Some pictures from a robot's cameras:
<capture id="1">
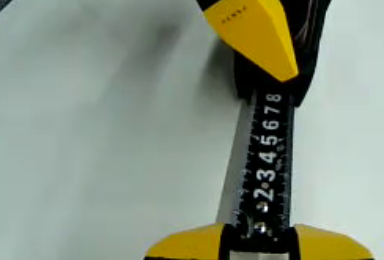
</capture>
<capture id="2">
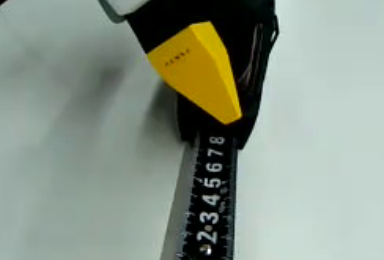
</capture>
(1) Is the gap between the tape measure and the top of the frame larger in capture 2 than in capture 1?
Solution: yes
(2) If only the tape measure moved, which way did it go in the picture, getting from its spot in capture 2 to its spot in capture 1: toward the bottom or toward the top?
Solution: toward the top
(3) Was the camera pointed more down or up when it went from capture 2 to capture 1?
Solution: down
